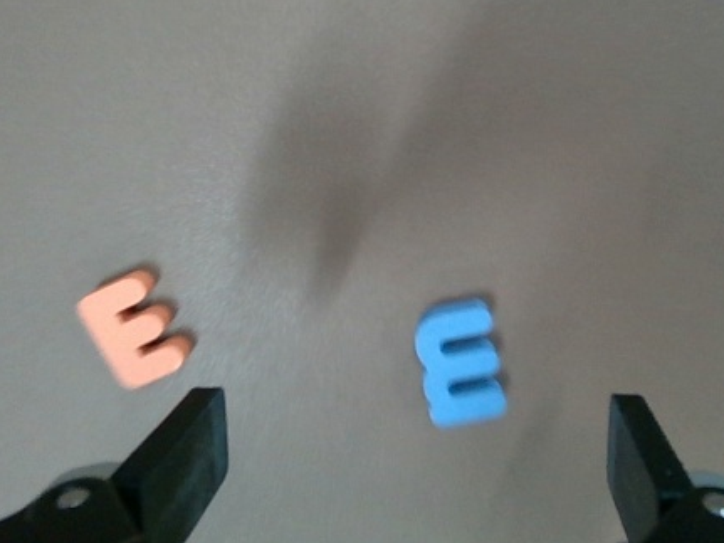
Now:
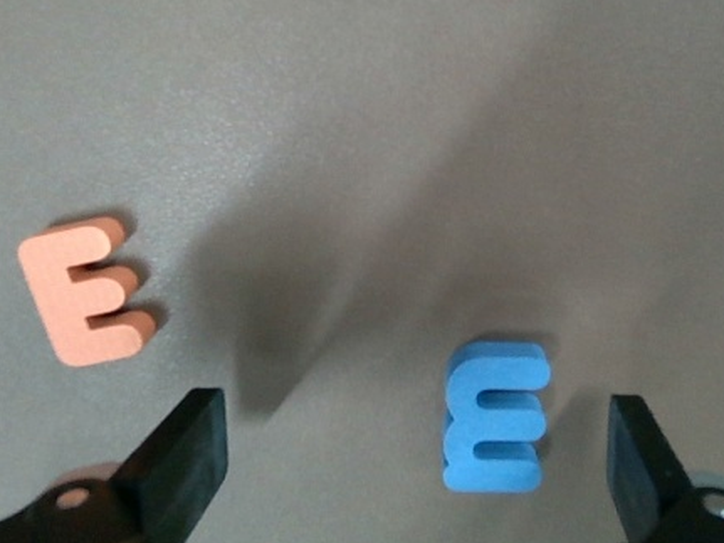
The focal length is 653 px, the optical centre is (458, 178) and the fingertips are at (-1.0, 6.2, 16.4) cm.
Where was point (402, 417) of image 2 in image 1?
[390, 378]
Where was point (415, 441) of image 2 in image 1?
[405, 394]
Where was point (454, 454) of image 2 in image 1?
[434, 397]
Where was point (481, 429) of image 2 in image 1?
[449, 373]
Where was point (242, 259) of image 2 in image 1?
[244, 282]
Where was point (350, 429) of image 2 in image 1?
[351, 397]
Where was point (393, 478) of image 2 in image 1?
[395, 427]
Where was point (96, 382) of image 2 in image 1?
[154, 398]
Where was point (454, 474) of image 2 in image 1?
[438, 413]
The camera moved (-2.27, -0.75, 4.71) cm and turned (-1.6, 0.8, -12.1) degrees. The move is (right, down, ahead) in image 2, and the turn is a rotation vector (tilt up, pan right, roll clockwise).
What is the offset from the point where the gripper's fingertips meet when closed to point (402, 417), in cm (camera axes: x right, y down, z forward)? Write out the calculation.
Match in image 1: (390, 378)
Lens distortion: small
Corrected for the turn = (390, 378) rotated by (1.6, -0.8, 12.1) degrees = (343, 339)
Disparity in y = 339 − 417 = -78 px
Pixels from centre = 339 − 178 = 161 px
Depth = (focal length × move down − pixels from centre × move ahead) ÷ disparity = (653 × (-0.75) − 161 × 4.71) ÷ (-78) = (-489.75 − 758.31) ÷ (-78) = -1248.06 ÷ (-78) = 16.0 cm
Right of the camera = (x − centre x) × depth ÷ focal length = (402 − 458) × 16.0 ÷ 653 = -1.4 cm
Down from the camera = (y − centre y) × depth ÷ focal length = (417 − 178) × 16.0 ÷ 653 = 5.9 cm
From the fingertips = (right, down, depth) − fingertips = (-1.4, 5.9, 16.0) − (-1.0, 6.2, 16.4) = (-0.4, -0.3, -0.4) cm
Would the fingertips close on that exact spot? yes
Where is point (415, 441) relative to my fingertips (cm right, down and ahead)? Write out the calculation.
Match in image 1: (405, 394)
Lens distortion: small
Corrected for the turn = (405, 394) rotated by (1.6, -0.8, 12.1) degrees = (354, 358)
Disparity in y = 358 − 441 = -83 px
Pixels from centre = 358 − 178 = 180 px
Depth = (focal length × move down − pixels from centre × move ahead) ÷ disparity = (653 × (-0.75) − 180 × 4.71) ÷ (-83) = (-489.75 − 847.8) ÷ (-83) = -1337.55 ÷ (-83) = 16.1 cm
Right of the camera = (x − centre x) × depth ÷ focal length = (415 − 458) × 16.1 ÷ 653 = -1.1 cm
Down from the camera = (y − centre y) × depth ÷ focal length = (441 − 178) × 16.1 ÷ 653 = 6.5 cm
From the fingertips = (right, down, depth) − fingertips = (-1.1, 6.5, 16.1) − (-1.0, 6.2, 16.4) = (-0.1, 0.3, -0.3) cm
Would the fingertips close on that exact spot? yes
